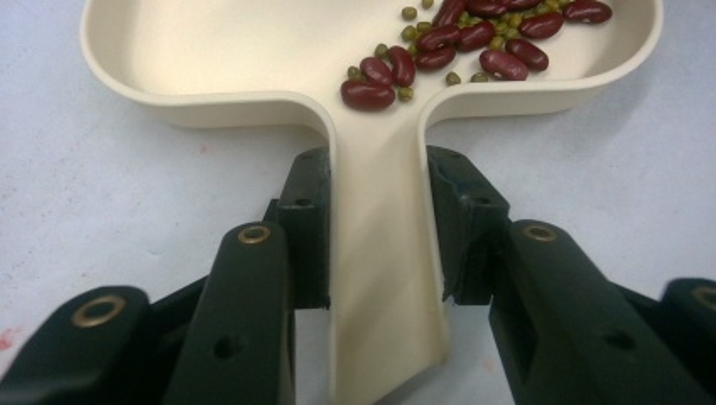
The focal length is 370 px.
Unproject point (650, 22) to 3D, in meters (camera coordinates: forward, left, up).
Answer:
(0.107, -0.086, 0.053)

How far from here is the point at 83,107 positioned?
0.13 metres

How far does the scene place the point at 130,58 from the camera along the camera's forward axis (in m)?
0.12

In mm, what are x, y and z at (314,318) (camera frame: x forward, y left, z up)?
(101, 12, -32)

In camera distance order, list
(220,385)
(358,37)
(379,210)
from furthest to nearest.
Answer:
(358,37) > (379,210) > (220,385)

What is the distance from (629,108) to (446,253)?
0.09 m

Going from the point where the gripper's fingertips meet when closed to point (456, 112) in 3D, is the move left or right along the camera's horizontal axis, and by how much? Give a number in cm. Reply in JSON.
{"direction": "right", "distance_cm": 2.5}

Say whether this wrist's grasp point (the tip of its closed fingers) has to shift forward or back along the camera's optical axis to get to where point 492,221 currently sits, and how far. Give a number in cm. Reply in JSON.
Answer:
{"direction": "back", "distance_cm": 3.6}

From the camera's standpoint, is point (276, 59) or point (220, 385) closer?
point (220, 385)

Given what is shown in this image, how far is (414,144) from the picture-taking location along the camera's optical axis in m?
0.11

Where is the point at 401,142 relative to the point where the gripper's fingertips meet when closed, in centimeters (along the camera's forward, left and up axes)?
(0.3, -0.8, 1.3)

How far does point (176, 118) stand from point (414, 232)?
0.08 metres

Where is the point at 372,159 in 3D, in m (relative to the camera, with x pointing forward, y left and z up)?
(0.109, -0.004, 0.013)

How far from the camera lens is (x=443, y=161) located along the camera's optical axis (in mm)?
93

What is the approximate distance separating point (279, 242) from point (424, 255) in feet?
0.15

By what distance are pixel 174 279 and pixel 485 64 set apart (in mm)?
119

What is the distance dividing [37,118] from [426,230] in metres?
0.14

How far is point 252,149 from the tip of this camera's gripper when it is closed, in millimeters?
46

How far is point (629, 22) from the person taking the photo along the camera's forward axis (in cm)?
11.5

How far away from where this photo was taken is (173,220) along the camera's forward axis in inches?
4.68

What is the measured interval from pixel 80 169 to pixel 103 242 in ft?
0.09

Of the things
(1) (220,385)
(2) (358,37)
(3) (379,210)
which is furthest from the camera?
(2) (358,37)

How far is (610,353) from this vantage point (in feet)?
0.14

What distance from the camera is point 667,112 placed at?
121 mm

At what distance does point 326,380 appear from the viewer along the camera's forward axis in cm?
10.1

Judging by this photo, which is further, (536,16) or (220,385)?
(536,16)

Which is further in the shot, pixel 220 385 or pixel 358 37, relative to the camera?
pixel 358 37
